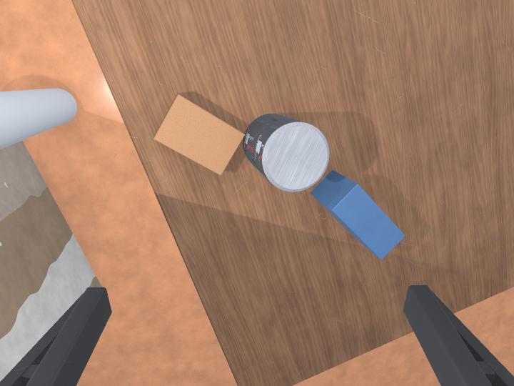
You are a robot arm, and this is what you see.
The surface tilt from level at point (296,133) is 0°.
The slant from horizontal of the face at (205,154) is 0°.
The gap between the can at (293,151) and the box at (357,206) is 5.7 centimetres.
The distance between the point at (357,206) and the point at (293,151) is 13.2 centimetres.
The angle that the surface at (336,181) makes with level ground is 90°.
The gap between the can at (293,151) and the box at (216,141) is 0.6 centimetres.
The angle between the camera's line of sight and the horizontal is 68°.
